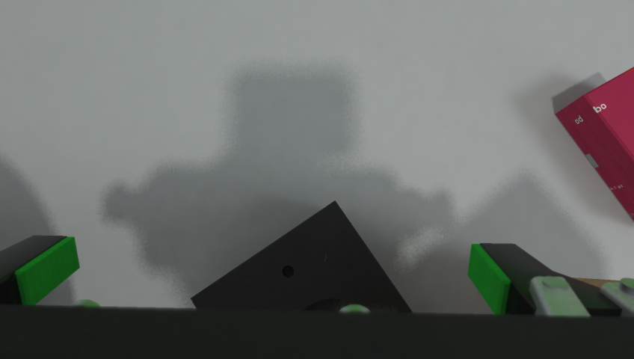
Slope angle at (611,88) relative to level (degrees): 0
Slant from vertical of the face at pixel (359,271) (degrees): 90
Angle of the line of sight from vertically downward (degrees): 12
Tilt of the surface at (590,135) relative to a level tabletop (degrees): 90
